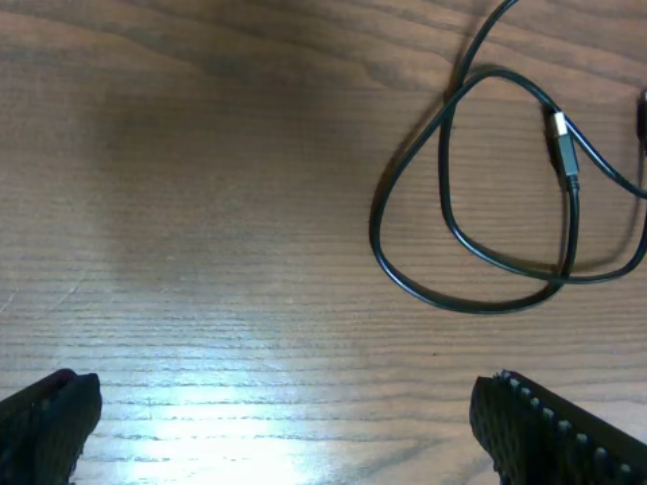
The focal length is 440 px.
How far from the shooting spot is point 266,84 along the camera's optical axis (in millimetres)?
202

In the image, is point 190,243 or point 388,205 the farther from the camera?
point 388,205

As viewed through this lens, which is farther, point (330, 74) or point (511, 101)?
point (511, 101)

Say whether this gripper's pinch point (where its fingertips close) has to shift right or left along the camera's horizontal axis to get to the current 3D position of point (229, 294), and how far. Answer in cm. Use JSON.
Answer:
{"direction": "left", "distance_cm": 3.5}

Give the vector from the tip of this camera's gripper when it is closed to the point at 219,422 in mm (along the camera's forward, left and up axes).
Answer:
(106, 40, -50)

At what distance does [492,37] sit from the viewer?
23.7 centimetres

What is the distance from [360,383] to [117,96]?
17.6 cm

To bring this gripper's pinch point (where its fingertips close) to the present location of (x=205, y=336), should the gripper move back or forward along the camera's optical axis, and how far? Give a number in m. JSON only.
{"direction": "forward", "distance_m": 0.103}

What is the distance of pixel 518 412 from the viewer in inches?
3.55

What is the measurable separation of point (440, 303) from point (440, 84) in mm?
113

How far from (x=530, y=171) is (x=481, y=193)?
3.3cm

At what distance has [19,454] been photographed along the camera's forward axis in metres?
0.072

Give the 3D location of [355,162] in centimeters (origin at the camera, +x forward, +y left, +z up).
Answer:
(21.6, -1.5, 3.9)

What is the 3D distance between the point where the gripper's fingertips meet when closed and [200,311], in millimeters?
112

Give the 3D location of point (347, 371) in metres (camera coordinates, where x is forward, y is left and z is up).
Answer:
(0.219, -0.011, -0.064)

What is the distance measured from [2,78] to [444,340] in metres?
0.238

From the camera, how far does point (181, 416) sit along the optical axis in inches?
7.69

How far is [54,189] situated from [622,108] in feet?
0.993

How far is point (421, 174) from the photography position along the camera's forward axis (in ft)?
0.746

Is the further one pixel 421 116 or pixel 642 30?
pixel 642 30

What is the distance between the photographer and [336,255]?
21.5 centimetres

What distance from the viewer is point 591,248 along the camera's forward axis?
0.261 meters

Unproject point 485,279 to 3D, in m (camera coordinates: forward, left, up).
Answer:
(0.241, -0.086, -0.020)

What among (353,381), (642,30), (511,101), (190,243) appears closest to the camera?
(190,243)

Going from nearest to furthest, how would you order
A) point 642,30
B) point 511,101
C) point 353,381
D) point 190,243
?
1. point 190,243
2. point 353,381
3. point 511,101
4. point 642,30

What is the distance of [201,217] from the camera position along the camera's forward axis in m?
0.195
